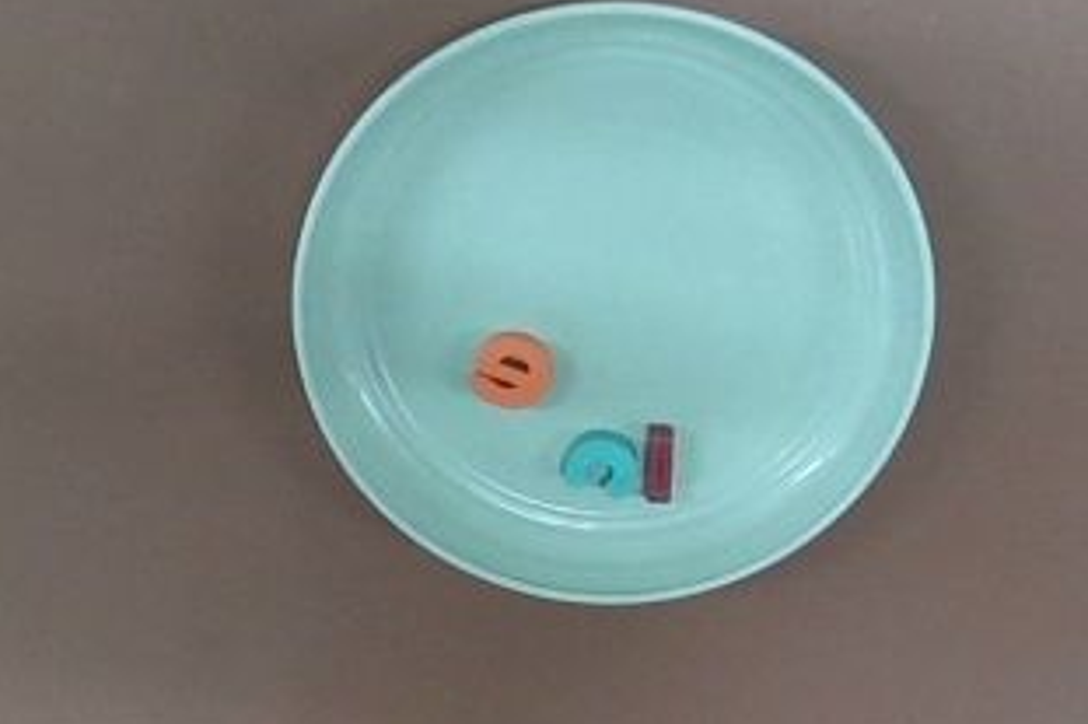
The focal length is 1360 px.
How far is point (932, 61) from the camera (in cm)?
41.1
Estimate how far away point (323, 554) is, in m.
0.484
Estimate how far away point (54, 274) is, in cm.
44.2
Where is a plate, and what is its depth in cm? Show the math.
Location: (638, 187)
Opposite edges: (295, 304), (932, 304)
Size in pixels = 932 − 295 = 637 px
Physical size ≈ 19.7 cm
Depth = focal length × physical size / size in pixels = 1360 × 19.7 / 637 = 42.1 cm
